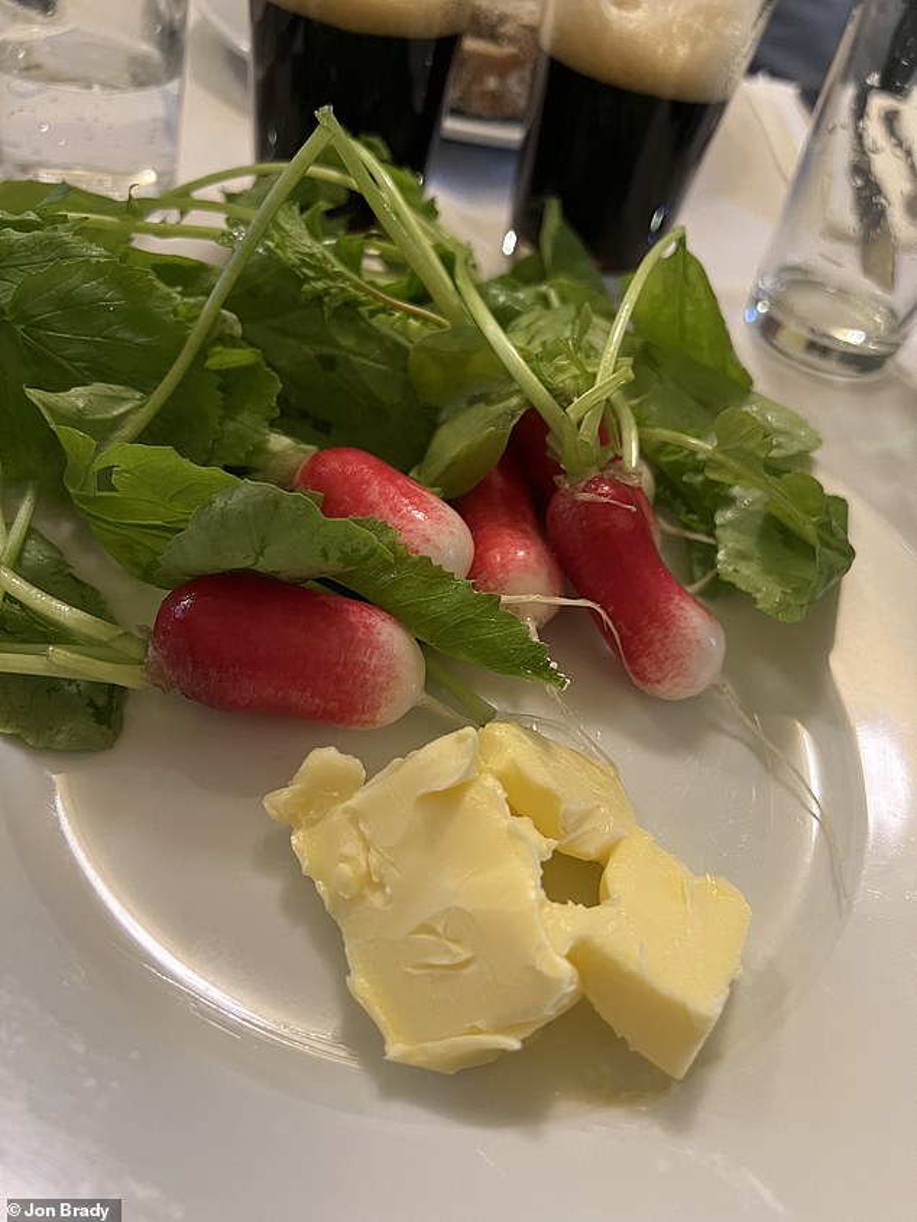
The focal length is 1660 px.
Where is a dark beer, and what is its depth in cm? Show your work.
Position in the image: (611, 164)
Opposite edges: (514, 224), (723, 103)
Size in pixels = √((723 − 514)² + (224 − 103)²) = 241 px
Real size ≈ 6.5 cm
Distance = focal length × real size / size in pixels = 1660 × 6.5 / 241 = 44.8 cm
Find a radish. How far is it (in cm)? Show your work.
Position in the image: (285, 651)
Opposite edges: (155, 628), (424, 677)
Size in pixels = √((424 − 155)² + (677 − 628)²) = 273 px
Real size ≈ 5.0 cm
Distance = focal length × real size / size in pixels = 1660 × 5.0 / 273 = 30.4 cm
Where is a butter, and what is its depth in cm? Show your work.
Position in the image: (495, 908)
Opposite edges: (265, 804), (725, 987)
Size in pixels = √((725 − 265)² + (987 − 804)²) = 495 px
Real size ≈ 8.0 cm
Distance = focal length × real size / size in pixels = 1660 × 8.0 / 495 = 26.8 cm
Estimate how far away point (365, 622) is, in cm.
30.4
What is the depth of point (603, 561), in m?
0.333
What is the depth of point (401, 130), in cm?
43.9
